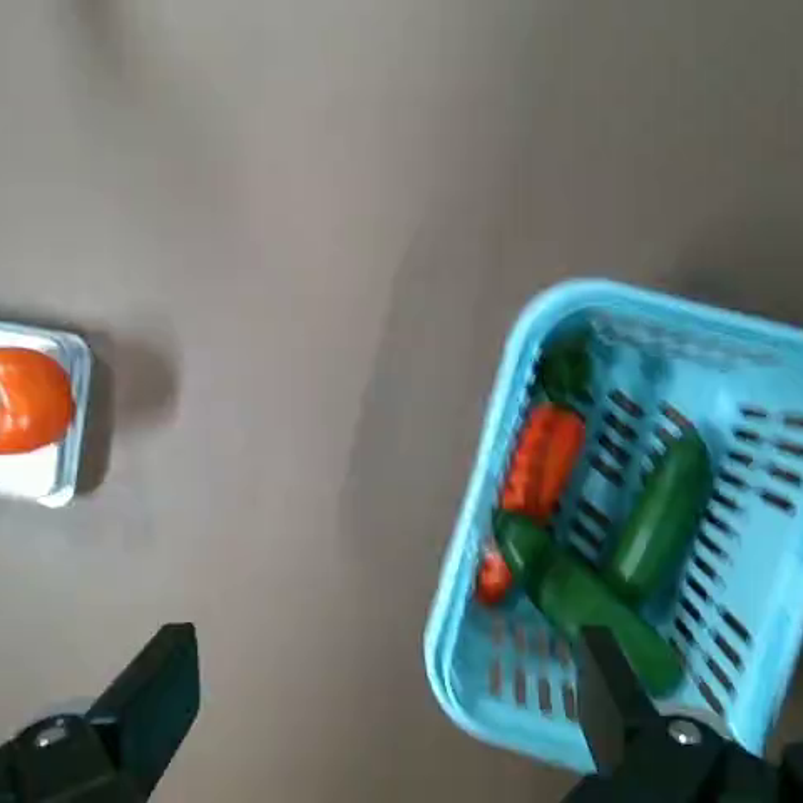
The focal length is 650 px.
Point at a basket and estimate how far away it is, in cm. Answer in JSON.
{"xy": [777, 400], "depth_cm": 42.6}
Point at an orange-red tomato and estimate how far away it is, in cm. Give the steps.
Pixel: (7, 397)
Endpoints: (8, 348), (8, 452)
Size in pixels = 452 − 348 = 104 px
Physical size ≈ 7.7 cm
Depth = focal length × physical size ÷ size in pixels = 650 × 7.7 ÷ 104 = 48.1 cm
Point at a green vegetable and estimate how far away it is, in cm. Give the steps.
Pixel: (661, 526)
Endpoints: (624, 600), (702, 443)
Size in pixels = √((702 − 624)² + (600 − 443)²) = 175 px
Physical size ≈ 13.0 cm
Depth = focal length × physical size ÷ size in pixels = 650 × 13.0 ÷ 175 = 48.3 cm
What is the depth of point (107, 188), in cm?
54.9
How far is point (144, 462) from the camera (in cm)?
56.2
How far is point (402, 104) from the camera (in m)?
0.516
